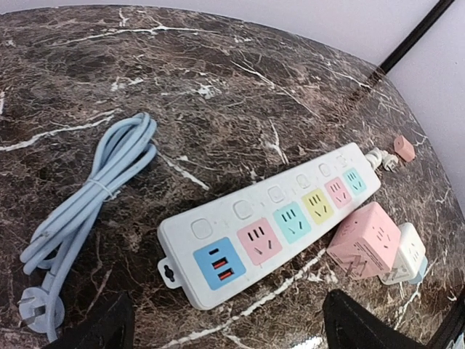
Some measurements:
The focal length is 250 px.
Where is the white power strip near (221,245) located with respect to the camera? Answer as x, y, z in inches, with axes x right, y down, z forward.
(-0.1, 2.2, 7.7)
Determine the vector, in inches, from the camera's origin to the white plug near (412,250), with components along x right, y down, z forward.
(9.0, 3.6, 9.4)
